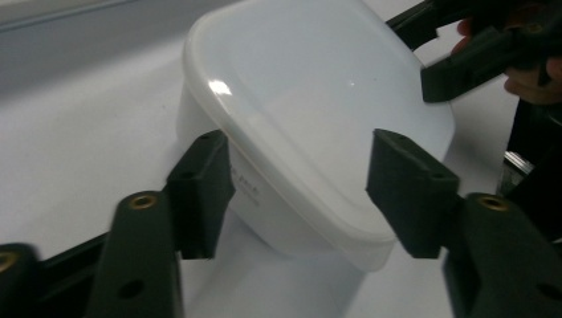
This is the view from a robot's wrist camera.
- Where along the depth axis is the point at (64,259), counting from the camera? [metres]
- ~0.062 m
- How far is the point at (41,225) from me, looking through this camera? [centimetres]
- ~12.1 cm
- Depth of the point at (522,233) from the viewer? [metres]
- ~0.062 m
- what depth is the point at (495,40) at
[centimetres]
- ~12.8 cm
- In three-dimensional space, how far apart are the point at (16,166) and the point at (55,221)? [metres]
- ~0.033 m
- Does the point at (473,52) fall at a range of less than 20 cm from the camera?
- Yes
